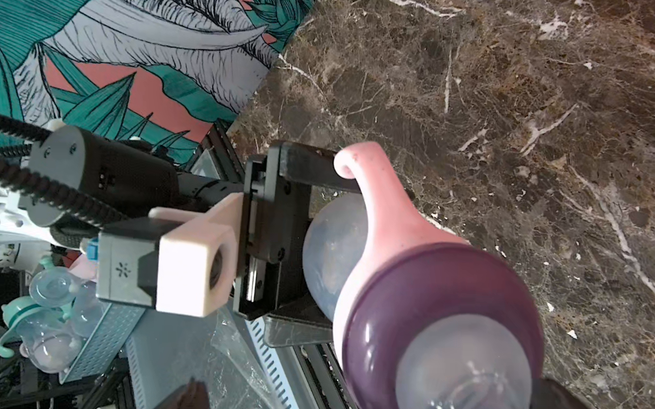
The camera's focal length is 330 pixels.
Input: Depth of the spot at pixel (423, 91) minus depth of the spot at pixel (383, 315)?
[1] 67.9cm
[2] 128.5cm
[3] 18.9cm
[4] 35.9cm
Output: 4
Input: Ranking the spot at pixel (507, 132) and the spot at pixel (360, 54) by distance from the camera, which comes out farther?
[1] the spot at pixel (360, 54)
[2] the spot at pixel (507, 132)
Output: 1
Input: is the spot at pixel (453, 78) closer than 30cm to the camera
[1] Yes
[2] No
Output: 2
